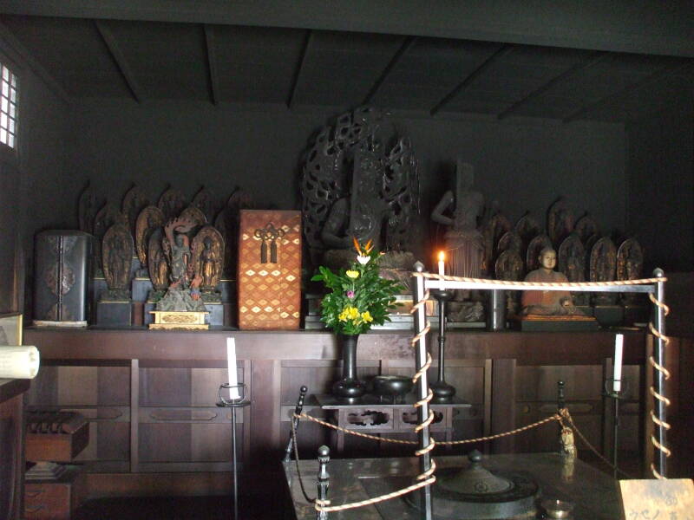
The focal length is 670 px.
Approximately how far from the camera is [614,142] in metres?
5.54

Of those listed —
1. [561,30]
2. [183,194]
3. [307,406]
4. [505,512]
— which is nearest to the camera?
[505,512]

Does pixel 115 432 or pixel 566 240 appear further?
pixel 566 240

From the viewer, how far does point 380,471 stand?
8.71ft

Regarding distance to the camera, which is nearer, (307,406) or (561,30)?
(561,30)

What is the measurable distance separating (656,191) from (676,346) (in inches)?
58.3

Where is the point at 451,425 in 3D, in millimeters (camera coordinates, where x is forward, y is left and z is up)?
(3580, -558, -883)

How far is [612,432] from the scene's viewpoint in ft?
14.1

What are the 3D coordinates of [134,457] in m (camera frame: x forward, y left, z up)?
(3.99, 1.26, -1.18)

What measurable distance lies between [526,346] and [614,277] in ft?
4.32

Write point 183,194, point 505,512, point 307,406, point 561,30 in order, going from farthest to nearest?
point 183,194, point 307,406, point 561,30, point 505,512

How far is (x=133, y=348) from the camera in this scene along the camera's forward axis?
3986 millimetres

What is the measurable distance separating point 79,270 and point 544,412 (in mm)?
3071

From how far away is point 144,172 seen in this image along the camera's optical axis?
4.93 m

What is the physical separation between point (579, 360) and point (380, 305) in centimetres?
151

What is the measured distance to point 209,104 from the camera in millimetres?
4992

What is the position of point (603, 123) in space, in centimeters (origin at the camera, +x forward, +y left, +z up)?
(552, -211, 113)

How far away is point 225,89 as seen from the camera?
4.71 metres

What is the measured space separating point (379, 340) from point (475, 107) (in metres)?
2.12

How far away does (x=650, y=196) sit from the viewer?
520 cm

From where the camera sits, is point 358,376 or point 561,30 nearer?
point 561,30

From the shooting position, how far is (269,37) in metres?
3.83

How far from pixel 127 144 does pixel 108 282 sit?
1.08m
